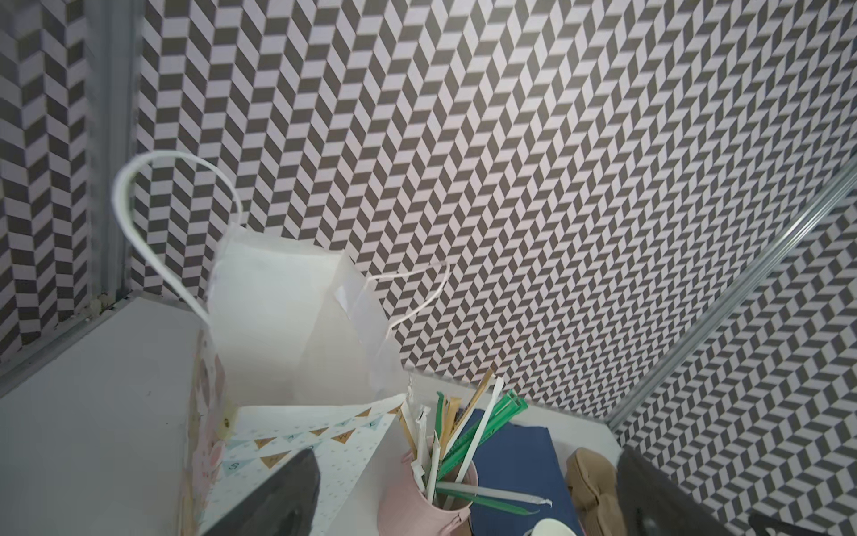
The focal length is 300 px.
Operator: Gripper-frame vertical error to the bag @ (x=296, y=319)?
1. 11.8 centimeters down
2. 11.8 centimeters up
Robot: 1
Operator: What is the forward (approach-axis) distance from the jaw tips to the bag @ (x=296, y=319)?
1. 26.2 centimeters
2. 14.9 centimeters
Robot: 1
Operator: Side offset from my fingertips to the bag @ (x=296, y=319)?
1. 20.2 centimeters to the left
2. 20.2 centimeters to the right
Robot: 1
